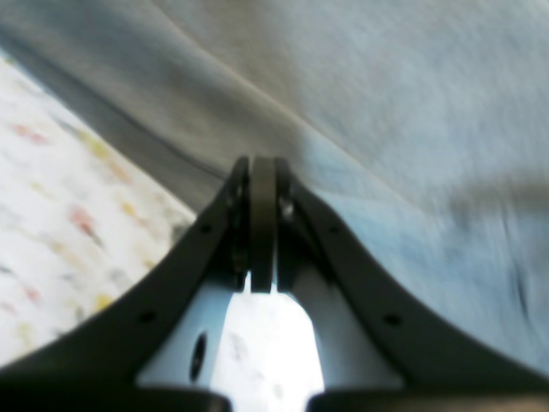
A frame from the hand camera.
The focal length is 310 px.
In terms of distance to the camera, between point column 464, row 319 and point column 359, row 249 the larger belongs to point column 464, row 319.
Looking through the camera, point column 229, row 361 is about 198 mm away.
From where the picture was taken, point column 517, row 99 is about 188 mm away.
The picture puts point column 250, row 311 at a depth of 196 mm.
